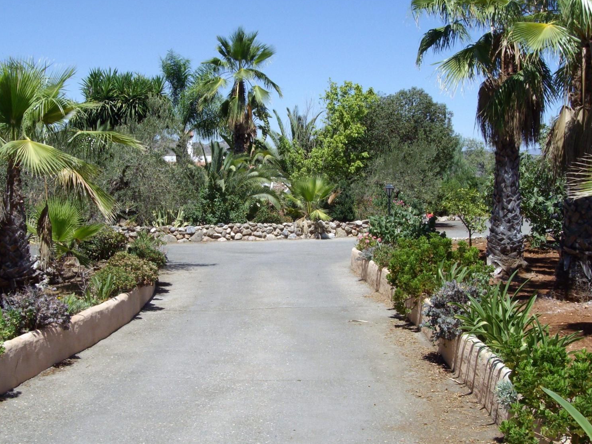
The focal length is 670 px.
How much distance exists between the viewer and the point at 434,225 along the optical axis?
1994 centimetres

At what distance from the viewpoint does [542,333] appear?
5.95 metres

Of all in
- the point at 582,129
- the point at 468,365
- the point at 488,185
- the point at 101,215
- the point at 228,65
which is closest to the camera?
the point at 468,365

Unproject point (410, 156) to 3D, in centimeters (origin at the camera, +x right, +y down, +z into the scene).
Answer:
(547, -313, 3222)

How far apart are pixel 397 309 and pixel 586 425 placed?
661 centimetres

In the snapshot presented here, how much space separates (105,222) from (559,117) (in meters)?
10.2

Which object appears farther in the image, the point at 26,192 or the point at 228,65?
the point at 228,65

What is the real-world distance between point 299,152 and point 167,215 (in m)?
8.14

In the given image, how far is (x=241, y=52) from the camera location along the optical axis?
1175 inches

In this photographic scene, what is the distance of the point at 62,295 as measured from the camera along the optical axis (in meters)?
11.7

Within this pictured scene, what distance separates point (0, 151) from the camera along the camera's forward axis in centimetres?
935

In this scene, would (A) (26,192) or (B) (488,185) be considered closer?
(A) (26,192)

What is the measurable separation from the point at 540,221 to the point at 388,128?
20997mm

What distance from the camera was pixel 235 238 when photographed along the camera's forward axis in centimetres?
2654

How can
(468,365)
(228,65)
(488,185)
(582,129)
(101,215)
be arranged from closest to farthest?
(468,365) < (582,129) < (101,215) < (488,185) < (228,65)

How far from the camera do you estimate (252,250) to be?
2281 centimetres

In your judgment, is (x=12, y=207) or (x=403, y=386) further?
(x=12, y=207)

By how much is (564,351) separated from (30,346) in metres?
5.44

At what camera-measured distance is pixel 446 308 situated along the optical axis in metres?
7.94

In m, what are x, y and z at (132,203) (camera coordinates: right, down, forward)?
(-4.60, -0.52, 18.86)

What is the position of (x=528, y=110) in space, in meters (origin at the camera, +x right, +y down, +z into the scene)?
(4.27, -2.06, 12.34)

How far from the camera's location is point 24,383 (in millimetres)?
7157

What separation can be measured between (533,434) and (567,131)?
675 cm
